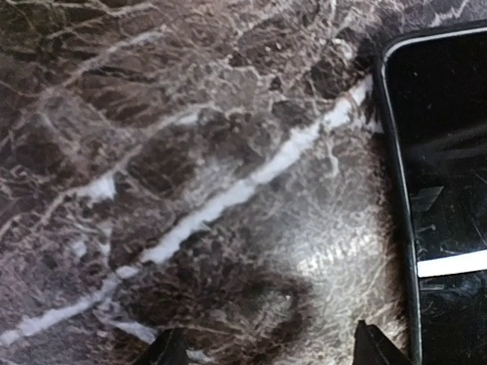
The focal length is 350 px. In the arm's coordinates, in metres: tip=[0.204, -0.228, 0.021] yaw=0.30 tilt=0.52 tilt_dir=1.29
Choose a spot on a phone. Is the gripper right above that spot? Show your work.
Phone: pixel (475, 100)
Where the gripper would land: (260, 329)
Gap right in the image ≈ 0.072 m
Gap up in the image ≈ 0.074 m
Image right, in the arm's axes = (cos(yaw), sin(yaw)) = (cos(0.30), sin(0.30)) = (0.955, 0.296)
Image up, in the arm's axes = (-sin(yaw), cos(yaw)) = (-0.296, 0.955)
Move = gap right × image right + gap up × image up = 0.072 × (0.955, 0.296) + 0.074 × (-0.296, 0.955) = (0.047, 0.092) m
Goal = tip + move = (0.204, -0.228) + (0.047, 0.092) = (0.251, -0.136) m
Length of the move = √(0.047² + 0.092²) = 0.103 m
Lined up (within 0.02 m)? 0.103 ≥ 0.02, so no
